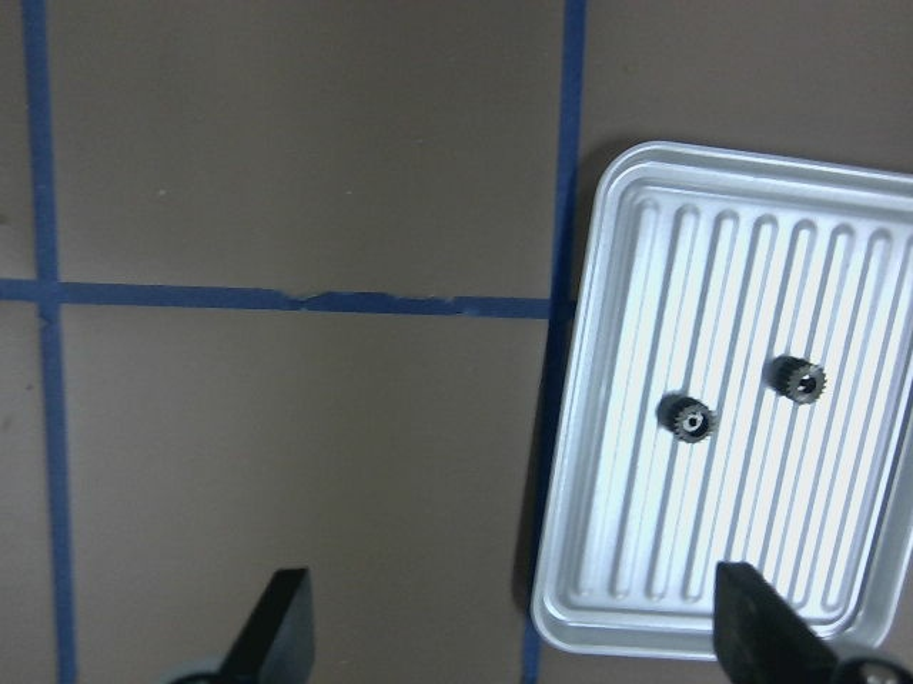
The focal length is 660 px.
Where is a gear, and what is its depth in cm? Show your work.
Location: (796, 378)
Edge pixels: (788, 397), (805, 359)
Size in pixels = √((805 - 788)² + (397 - 359)²) = 42 px
Real size ≈ 2.1 cm
Distance = focal length · real size / size in pixels = 660 · 2.1 / 42 = 33.0 cm
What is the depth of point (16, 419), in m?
0.32
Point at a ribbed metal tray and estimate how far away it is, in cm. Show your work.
Location: (733, 262)
Edge pixels: (710, 656), (777, 159)
Size in pixels = √((777 - 710)² + (656 - 159)²) = 501 px
Real size ≈ 26.1 cm
Distance = focal length · real size / size in pixels = 660 · 26.1 / 501 = 34.4 cm
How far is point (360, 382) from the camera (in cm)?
32.5
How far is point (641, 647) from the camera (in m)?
0.35
